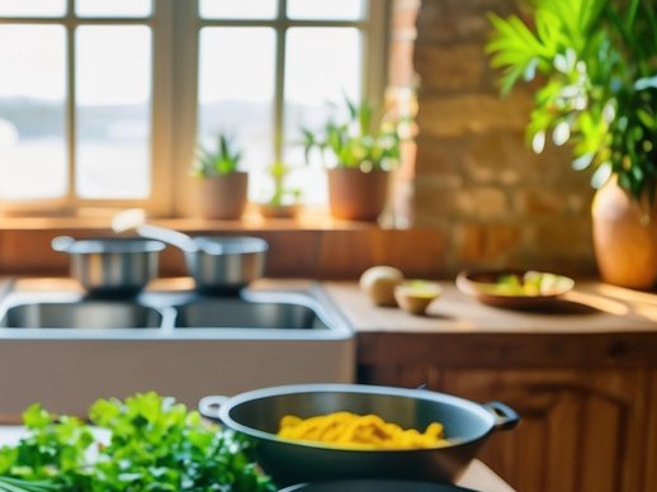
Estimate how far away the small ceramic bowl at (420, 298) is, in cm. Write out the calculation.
Endpoints: (394, 294), (440, 294)
True size ≈ 11.7 cm
Size in the image = 440 - 394 = 46 px
Focal length ≈ 1190 px
Depth = focal length · true size / size in the image = 1190 · 11.7 / 46 = 302.7 cm
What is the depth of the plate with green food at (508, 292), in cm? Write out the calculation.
Endpoints: (458, 289), (573, 289)
True size ≈ 31.4 cm
Size in the image = 573 - 458 = 115 px
Depth = focal length · true size / size in the image = 1190 · 31.4 / 115 = 324.9 cm
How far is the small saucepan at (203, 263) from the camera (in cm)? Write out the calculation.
Endpoints: (140, 233), (268, 247)
True size ≈ 35.6 cm
Size in the image = √((268 - 140)² + (247 - 233)²) = 129 px
Depth = focal length · true size / size in the image = 1190 · 35.6 / 129 = 328.4 cm
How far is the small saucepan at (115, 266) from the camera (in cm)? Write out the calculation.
Endpoints: (53, 250), (165, 246)
True size ≈ 30.2 cm
Size in the image = √((165 - 53)² + (250 - 246)²) = 112 px
Depth = focal length · true size / size in the image = 1190 · 30.2 / 112 = 320.9 cm
